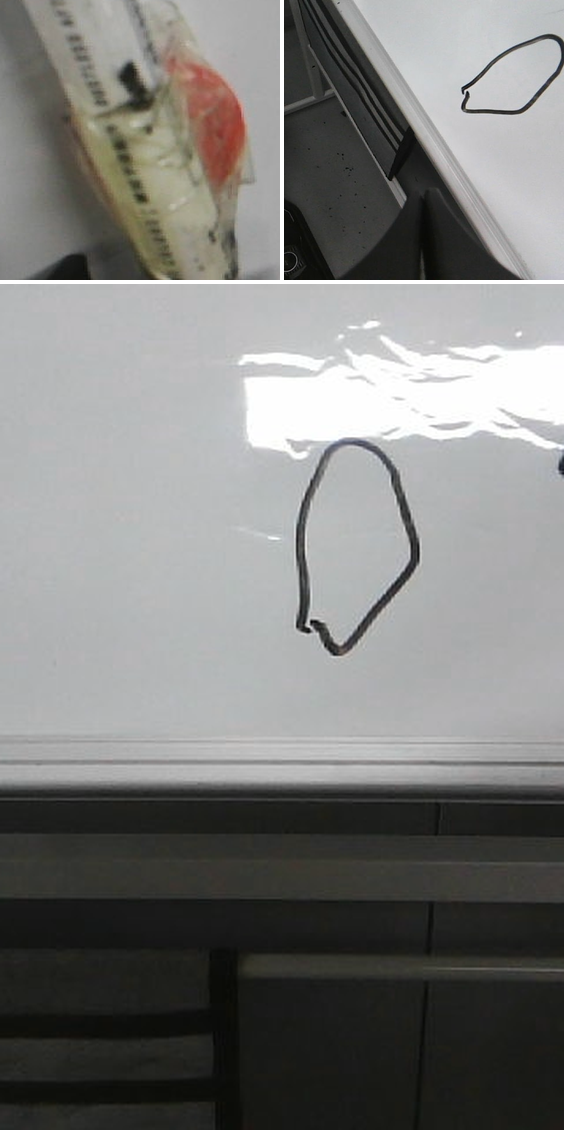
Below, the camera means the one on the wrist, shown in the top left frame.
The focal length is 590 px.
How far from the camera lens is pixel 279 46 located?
0.378ft

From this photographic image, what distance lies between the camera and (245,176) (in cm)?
12.1

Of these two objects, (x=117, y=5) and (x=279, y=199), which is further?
(x=279, y=199)

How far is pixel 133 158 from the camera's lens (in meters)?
0.088

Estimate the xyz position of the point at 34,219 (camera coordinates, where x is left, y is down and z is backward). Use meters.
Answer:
(0.020, 0.015, -0.115)

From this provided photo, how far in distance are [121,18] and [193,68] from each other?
0.084 ft

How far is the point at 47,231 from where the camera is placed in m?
0.117

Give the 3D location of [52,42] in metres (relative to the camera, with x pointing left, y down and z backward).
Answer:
(0.012, -0.013, -0.082)

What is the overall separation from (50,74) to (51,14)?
2.7cm

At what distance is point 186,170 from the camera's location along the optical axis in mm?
92

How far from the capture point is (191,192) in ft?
0.305

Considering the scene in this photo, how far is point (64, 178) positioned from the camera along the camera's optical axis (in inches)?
4.45

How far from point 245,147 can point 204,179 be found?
0.062 ft

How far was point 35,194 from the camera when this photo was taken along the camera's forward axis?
114mm

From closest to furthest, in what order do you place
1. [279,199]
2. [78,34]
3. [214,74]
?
[78,34], [214,74], [279,199]

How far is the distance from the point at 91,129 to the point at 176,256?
0.085 feet

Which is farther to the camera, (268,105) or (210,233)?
(268,105)

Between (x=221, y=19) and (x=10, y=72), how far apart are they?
0.039 meters

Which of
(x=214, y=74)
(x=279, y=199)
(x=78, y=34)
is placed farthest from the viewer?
(x=279, y=199)

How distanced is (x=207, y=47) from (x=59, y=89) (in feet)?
0.093

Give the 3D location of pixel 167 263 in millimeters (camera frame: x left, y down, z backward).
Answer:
(-4, 20, -97)

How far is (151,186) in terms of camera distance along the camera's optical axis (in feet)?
0.297

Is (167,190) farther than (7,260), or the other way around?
(7,260)
